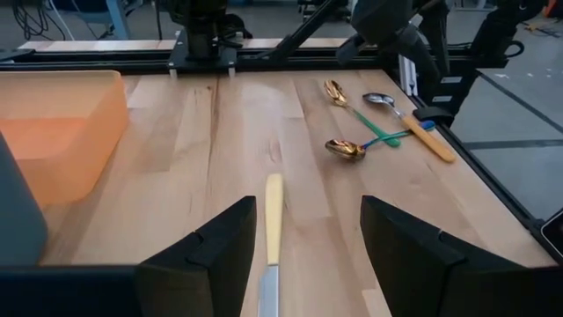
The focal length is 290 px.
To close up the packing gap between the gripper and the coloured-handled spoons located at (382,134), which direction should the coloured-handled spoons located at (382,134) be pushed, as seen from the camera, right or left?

left

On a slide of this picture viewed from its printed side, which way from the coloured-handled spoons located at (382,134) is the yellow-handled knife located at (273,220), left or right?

left

